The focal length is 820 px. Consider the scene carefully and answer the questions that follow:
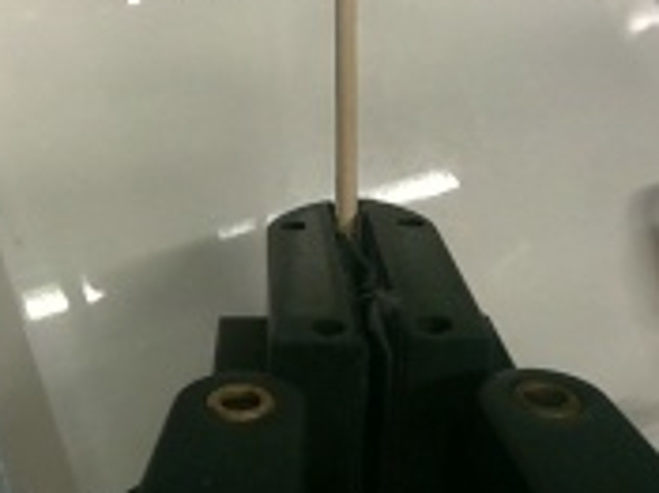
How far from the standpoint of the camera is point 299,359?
7.7 centimetres

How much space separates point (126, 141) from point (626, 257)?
0.09m

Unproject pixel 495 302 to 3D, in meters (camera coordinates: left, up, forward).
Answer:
(-0.026, -0.009, 0.133)

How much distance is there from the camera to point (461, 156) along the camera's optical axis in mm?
143

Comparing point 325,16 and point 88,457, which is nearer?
point 88,457

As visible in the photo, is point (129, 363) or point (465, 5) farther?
point (465, 5)

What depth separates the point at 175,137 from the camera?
0.432ft

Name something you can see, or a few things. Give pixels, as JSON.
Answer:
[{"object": "thin wooden skewer", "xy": [344, 20]}]

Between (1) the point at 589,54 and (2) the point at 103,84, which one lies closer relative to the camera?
(2) the point at 103,84

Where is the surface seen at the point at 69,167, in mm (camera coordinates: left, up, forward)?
(41, 12, 125)

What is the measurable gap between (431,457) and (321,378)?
0.041 ft

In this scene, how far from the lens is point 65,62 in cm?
13.3

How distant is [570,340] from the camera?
133mm

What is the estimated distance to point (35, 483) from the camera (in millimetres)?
98

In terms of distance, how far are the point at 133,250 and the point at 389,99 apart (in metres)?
0.05

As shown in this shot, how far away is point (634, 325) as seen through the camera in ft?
0.45

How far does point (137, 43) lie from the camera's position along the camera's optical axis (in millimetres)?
137

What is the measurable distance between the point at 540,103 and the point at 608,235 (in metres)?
0.03
